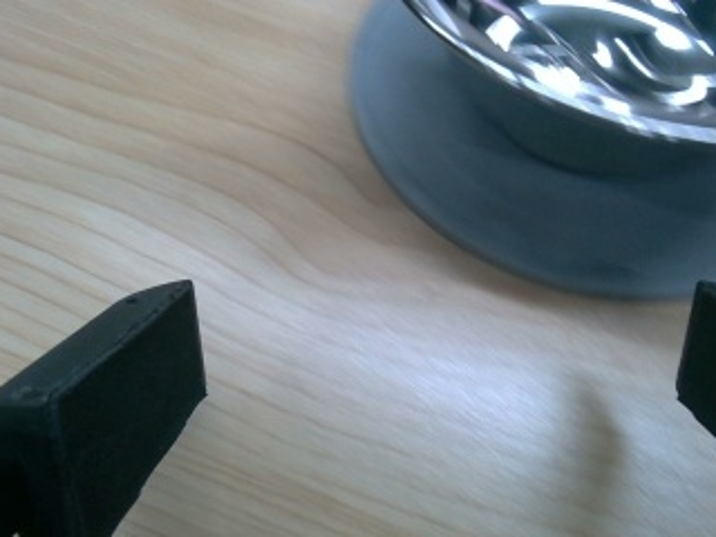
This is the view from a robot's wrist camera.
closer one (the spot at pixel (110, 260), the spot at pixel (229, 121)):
the spot at pixel (110, 260)
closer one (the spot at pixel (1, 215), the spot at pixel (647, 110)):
the spot at pixel (647, 110)
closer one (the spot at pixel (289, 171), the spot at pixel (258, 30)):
the spot at pixel (289, 171)
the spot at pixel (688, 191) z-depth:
12.9 centimetres
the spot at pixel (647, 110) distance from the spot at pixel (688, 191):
5.9 centimetres
